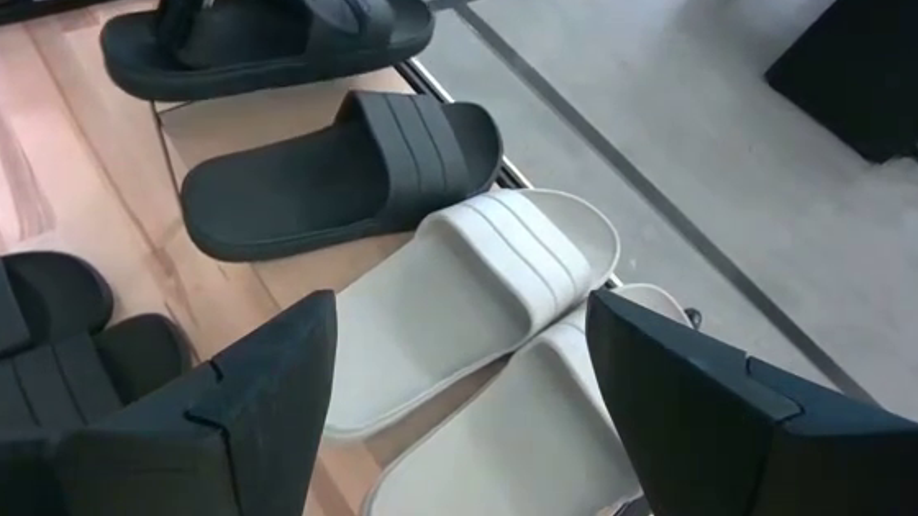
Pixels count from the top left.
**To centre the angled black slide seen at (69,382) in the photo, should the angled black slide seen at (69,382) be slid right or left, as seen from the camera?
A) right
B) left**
A

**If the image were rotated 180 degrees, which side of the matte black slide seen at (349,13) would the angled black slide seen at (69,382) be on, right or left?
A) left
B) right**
B

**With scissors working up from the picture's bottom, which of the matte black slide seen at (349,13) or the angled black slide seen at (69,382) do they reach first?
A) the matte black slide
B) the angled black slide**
B

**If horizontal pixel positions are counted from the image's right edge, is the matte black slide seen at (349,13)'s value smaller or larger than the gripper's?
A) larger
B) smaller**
A

